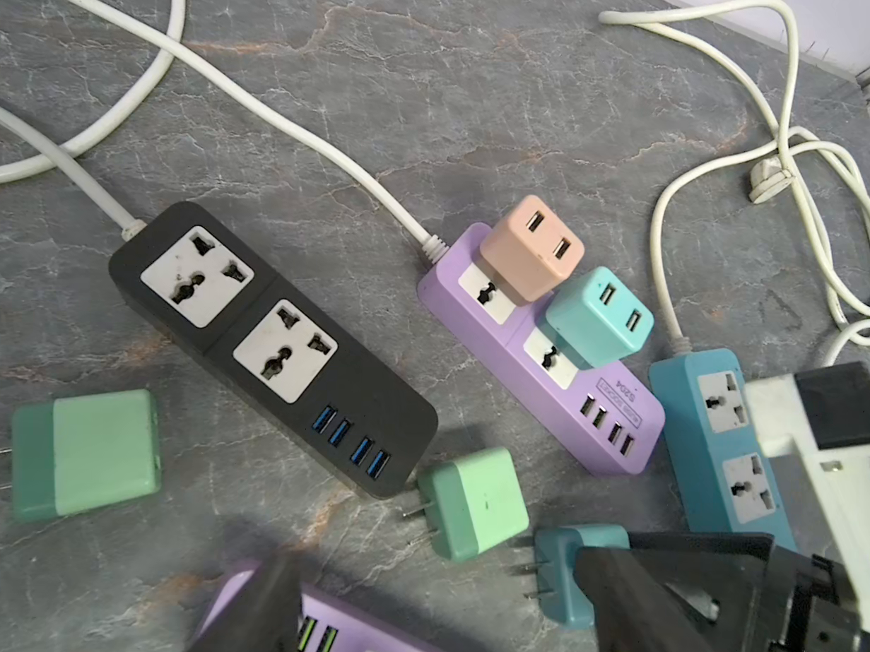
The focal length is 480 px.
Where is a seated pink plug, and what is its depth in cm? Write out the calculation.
Position in the image: (532, 248)
Endpoints: (498, 281), (563, 222)
Size in the image = √((563 − 498)² + (281 − 222)²) = 88 px
Real size ≈ 4.3 cm
Depth = focal length × real size / size in the image = 480 × 4.3 / 88 = 23.5 cm
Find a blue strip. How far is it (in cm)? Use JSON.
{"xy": [719, 435], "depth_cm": 29.5}
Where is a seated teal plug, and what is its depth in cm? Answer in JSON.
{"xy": [599, 318], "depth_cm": 23.2}
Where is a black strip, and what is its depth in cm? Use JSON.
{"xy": [272, 347], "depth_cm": 21.7}
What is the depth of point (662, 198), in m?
0.374
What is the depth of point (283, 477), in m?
0.231
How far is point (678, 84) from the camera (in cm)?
43.7
